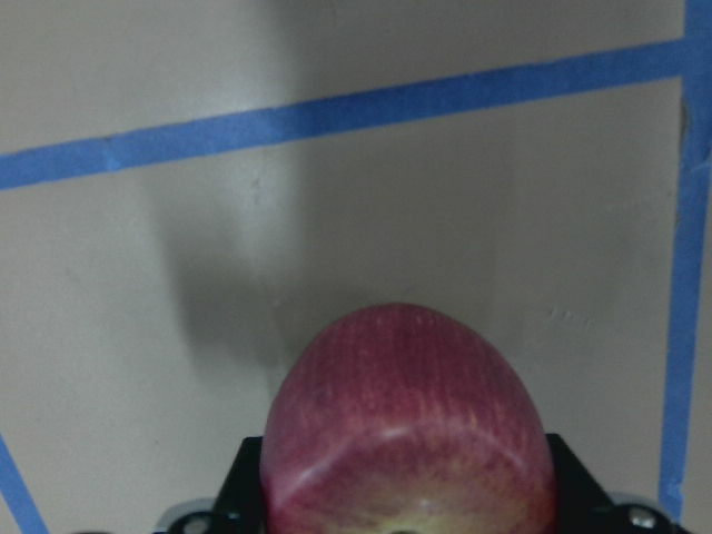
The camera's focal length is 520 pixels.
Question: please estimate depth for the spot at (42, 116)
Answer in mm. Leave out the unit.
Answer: 140

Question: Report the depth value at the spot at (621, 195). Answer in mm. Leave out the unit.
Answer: 156

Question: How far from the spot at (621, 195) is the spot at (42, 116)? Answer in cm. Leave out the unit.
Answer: 16.7

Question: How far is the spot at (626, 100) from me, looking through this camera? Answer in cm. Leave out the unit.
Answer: 14.6

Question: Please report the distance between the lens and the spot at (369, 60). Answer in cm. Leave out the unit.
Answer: 13.9

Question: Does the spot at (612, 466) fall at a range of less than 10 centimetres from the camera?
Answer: no

